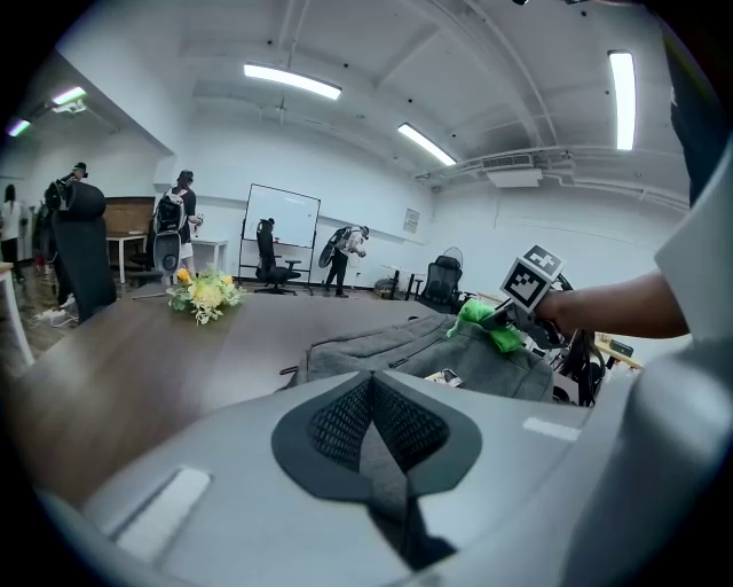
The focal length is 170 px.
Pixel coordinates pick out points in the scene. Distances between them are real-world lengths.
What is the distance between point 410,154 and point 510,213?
91.19 inches

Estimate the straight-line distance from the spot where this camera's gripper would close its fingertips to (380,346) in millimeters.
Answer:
199

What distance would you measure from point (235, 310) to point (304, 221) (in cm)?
268.0

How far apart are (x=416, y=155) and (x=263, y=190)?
302.5 centimetres

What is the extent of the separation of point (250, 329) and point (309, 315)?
0.18 meters

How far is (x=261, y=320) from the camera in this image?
39.0 centimetres

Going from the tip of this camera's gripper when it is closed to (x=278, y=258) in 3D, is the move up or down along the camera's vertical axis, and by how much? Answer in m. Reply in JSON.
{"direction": "up", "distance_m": 0.555}

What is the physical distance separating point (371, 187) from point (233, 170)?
2.60 metres

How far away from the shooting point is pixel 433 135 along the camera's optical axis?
2269mm

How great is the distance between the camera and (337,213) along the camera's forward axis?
315.6 cm

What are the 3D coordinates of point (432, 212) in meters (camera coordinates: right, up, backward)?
(1.687, 2.004, -4.235)

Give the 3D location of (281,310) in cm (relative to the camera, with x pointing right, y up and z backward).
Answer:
(-26.0, -6.6, -47.5)

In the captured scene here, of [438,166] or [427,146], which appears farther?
[438,166]

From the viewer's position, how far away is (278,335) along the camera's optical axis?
0.35 meters

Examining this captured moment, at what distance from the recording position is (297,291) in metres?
2.85

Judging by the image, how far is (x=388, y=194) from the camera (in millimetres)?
3528

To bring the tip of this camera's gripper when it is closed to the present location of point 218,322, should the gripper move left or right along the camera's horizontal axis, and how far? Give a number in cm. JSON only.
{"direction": "left", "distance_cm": 35.6}

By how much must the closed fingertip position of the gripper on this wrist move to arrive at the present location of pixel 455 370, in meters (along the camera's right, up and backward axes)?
(0.151, -0.100, -0.170)

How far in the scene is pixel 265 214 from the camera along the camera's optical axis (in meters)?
2.36

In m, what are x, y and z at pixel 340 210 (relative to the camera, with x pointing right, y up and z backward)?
(-0.551, 1.509, -3.168)

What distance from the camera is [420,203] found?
13.098 feet

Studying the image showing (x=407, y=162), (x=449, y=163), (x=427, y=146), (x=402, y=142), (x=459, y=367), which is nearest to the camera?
(x=459, y=367)

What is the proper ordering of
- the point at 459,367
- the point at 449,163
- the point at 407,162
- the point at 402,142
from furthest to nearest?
1. the point at 407,162
2. the point at 402,142
3. the point at 449,163
4. the point at 459,367

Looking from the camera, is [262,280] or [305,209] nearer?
[262,280]

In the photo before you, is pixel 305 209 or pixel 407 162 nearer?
pixel 305 209

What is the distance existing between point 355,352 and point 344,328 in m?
0.20

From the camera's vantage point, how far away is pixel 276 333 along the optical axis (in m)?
0.36
